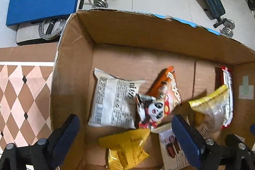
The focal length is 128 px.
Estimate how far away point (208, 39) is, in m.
0.139
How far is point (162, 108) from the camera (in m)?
0.175
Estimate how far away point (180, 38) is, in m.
0.156
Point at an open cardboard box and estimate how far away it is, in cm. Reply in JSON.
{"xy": [74, 83], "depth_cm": 15.6}
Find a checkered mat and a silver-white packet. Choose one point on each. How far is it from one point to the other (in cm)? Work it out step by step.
Checkered mat: pixel (16, 100), depth ≈ 21.0 cm
Silver-white packet: pixel (111, 102), depth ≈ 19.2 cm
Difference in the image plane ≈ 23.0 cm
Depth difference = 21.0 - 19.2 = 1.8 cm
Distance = √(difference in the image plane² + depth difference²) = √(23.0² + 1.8²) = 23.1 cm
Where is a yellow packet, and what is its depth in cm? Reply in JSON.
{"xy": [126, 148], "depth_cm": 17.2}
